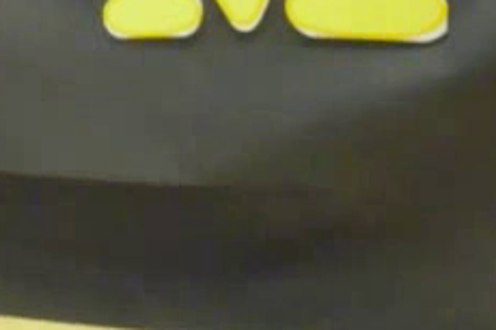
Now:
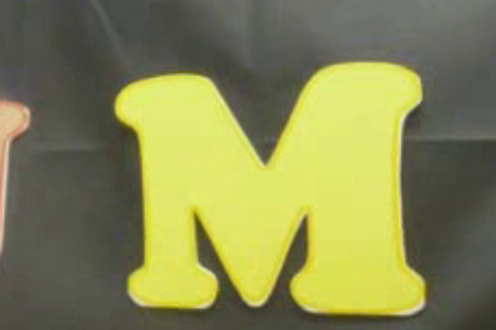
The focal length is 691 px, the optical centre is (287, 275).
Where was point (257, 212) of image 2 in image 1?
out of view
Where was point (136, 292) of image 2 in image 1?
[112, 21]
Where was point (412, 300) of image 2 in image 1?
[433, 24]
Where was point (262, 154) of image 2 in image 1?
out of view
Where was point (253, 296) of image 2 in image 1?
[243, 19]
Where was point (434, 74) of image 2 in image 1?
out of view
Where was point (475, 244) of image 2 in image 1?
out of view
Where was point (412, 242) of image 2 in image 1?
out of view
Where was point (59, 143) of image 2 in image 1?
out of view
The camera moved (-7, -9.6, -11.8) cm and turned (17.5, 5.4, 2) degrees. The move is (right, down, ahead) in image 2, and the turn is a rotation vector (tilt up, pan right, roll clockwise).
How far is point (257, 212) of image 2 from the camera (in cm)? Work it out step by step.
Match in image 1: out of view, so can't triangulate
Estimated depth ~ 76.6 cm
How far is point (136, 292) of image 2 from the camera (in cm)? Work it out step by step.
Match in image 1: (112, 21)
Lens distortion: too large to triangulate
Estimated depth ~ 80.6 cm
